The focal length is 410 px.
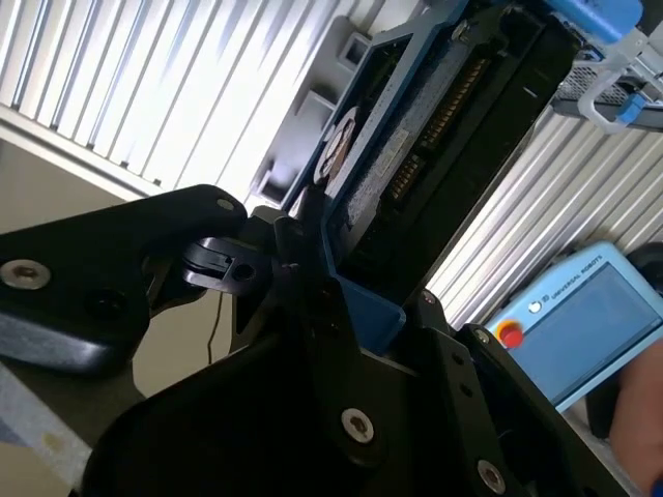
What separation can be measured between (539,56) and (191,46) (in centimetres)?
42.3

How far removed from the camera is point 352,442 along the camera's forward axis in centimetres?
6.3

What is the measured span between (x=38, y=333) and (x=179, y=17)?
453 mm

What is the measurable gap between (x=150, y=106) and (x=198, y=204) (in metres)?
0.416

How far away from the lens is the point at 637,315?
0.566 meters

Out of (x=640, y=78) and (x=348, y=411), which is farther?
(x=640, y=78)

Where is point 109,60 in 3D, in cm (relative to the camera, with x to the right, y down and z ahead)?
(-23.7, -20.0, 43.7)

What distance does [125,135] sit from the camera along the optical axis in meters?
0.471

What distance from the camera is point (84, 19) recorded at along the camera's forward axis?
0.419 metres

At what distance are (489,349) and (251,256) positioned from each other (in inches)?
2.83

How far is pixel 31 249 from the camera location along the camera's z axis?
71 millimetres

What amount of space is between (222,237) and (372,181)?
0.155 ft

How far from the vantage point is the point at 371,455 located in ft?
0.206

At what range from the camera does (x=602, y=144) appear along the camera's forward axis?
1.617ft

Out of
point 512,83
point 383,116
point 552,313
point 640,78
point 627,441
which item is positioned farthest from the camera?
point 627,441

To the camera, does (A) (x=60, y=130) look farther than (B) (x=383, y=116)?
Yes

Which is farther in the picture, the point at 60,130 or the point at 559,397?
the point at 559,397

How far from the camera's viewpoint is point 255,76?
0.447 meters

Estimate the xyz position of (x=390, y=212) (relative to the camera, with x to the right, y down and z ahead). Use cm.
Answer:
(1.7, -0.9, 11.3)

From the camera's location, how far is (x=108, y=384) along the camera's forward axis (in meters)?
0.066

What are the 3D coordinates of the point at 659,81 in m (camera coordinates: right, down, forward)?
(0.249, -0.125, 0.307)

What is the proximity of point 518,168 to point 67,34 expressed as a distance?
526mm

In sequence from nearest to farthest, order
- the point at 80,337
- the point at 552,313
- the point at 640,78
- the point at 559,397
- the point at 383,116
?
1. the point at 80,337
2. the point at 383,116
3. the point at 640,78
4. the point at 552,313
5. the point at 559,397
